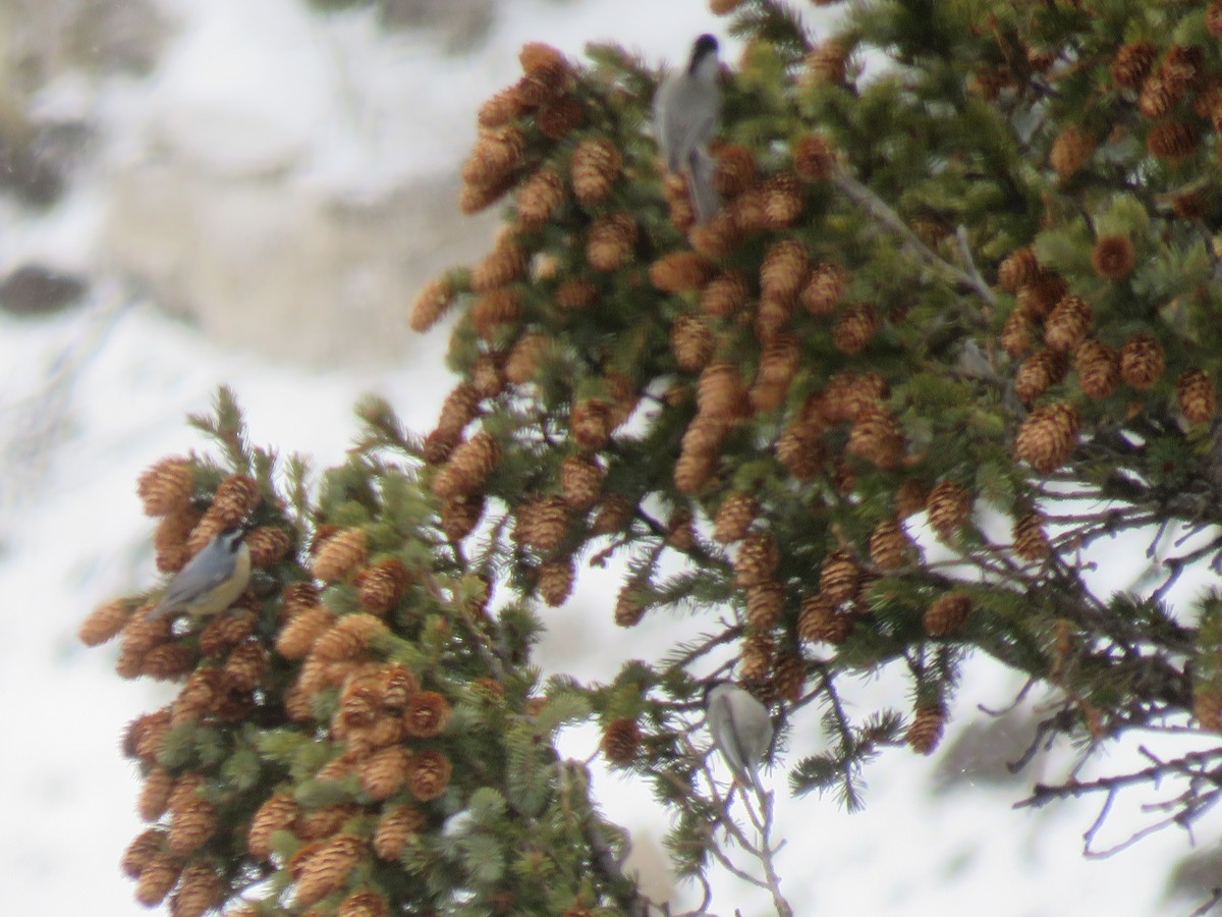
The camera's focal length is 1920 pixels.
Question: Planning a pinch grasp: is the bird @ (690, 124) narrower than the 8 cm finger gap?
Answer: yes

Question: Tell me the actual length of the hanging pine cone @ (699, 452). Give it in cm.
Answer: approx. 5 cm

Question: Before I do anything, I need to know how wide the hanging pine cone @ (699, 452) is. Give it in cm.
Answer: approx. 3 cm

